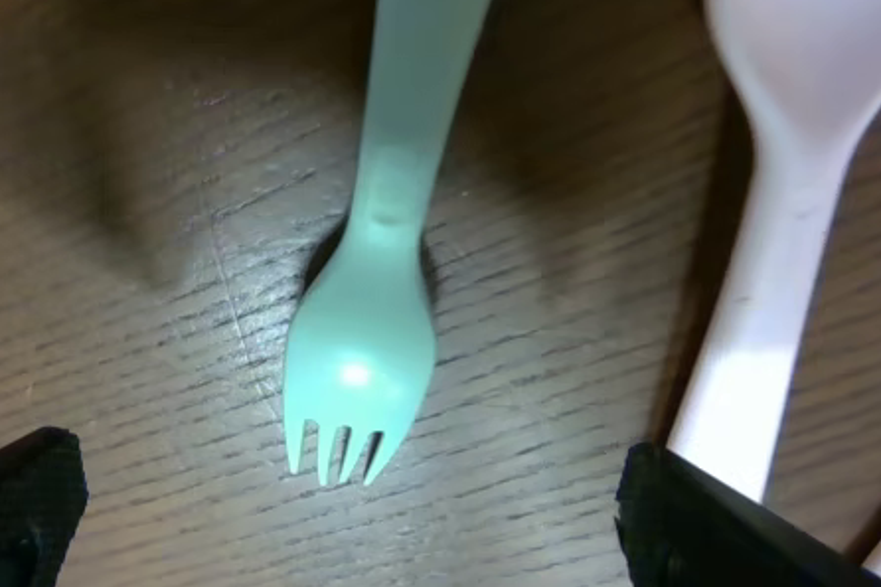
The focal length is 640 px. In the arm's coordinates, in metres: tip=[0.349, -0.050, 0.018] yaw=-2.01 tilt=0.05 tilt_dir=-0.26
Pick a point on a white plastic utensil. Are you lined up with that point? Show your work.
White plastic utensil: at (806, 137)
Where the gripper would land: (346, 408)
Offset right in the image ≈ 0.070 m
Offset up in the image ≈ 0.048 m
Image right, in the arm's axes = (cos(yaw), sin(yaw)) = (cos(-2.01), sin(-2.01)) = (-0.425, -0.905)
Image up, in the arm's axes = (-sin(yaw), cos(yaw)) = (0.905, -0.425)
Move = offset right × image right + offset up × image up = 0.070 × (-0.425, -0.905) + 0.048 × (0.905, -0.425) = (0.014, -0.084) m
New position = tip + move = (0.349, -0.050) + (0.014, -0.084) = (0.363, -0.134) m
Distance to move = √(0.014² + (-0.084)²) = 0.085 m
Lined up (within 0.02 m)? 0.085 ≥ 0.02, so no
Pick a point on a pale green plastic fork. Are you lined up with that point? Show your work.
Pale green plastic fork: at (372, 297)
Where the gripper would land: (346, 408)
Offset right in the image ≈ 0.005 m
Offset up in the image ≈ 0.021 m
Image right, in the arm's axes = (cos(yaw), sin(yaw)) = (cos(-2.01), sin(-2.01)) = (-0.425, -0.905)
Image up, in the arm's axes = (-sin(yaw), cos(yaw)) = (0.905, -0.425)
Move = offset right × image right + offset up × image up = 0.005 × (-0.425, -0.905) + 0.021 × (0.905, -0.425) = (0.017, -0.013) m
New position = tip + move = (0.349, -0.050) + (0.017, -0.013) = (0.366, -0.063) m
Distance to move = √(0.017² + (-0.013)²) = 0.021 m
Lined up (within 0.02 m)? 0.021 ≥ 0.02, so no
